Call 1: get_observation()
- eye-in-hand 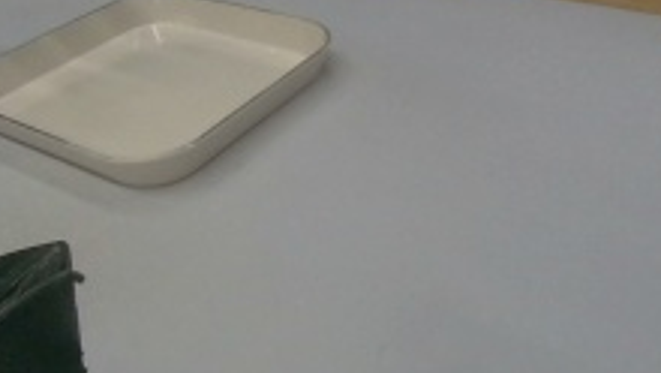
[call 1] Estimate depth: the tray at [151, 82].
351 millimeters.
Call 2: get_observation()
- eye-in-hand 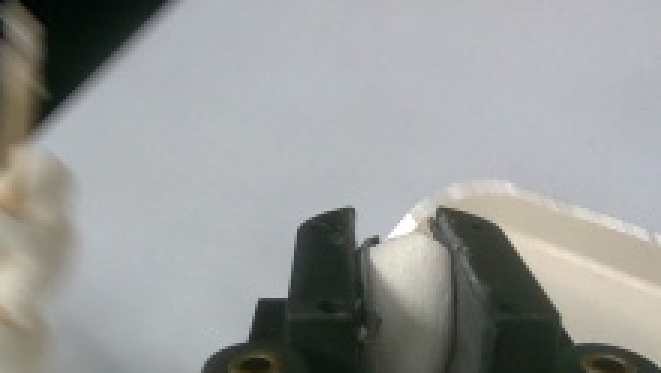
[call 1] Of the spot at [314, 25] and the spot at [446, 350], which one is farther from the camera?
The spot at [314, 25].
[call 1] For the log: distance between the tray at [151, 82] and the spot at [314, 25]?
92 millimeters.
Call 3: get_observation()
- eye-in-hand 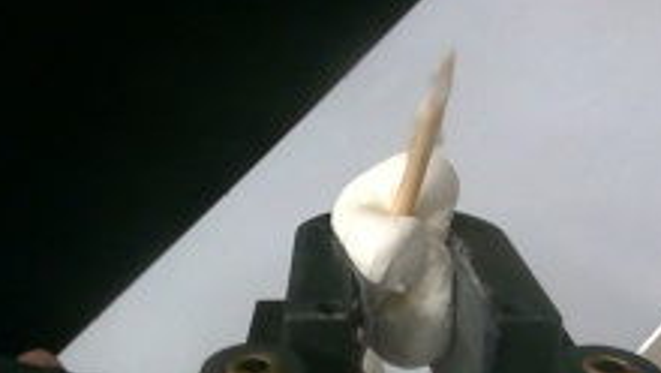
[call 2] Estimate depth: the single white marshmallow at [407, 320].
90 millimeters.
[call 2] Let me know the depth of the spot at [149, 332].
290 millimeters.
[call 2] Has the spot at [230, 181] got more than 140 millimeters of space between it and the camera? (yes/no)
Yes.
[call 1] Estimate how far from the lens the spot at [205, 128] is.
312 millimeters.
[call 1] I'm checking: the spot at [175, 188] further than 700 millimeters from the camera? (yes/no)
No.
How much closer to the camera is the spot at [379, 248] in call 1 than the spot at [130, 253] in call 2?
89 millimeters.
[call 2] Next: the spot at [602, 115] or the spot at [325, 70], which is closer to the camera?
The spot at [602, 115].
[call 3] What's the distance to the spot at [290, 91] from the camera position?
977 millimeters.
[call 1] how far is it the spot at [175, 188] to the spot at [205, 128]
46 millimeters.
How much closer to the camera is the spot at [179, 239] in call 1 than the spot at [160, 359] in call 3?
138 millimeters.
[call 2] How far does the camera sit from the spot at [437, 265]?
96 millimeters.
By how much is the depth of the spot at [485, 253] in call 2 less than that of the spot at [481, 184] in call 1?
177 millimeters.
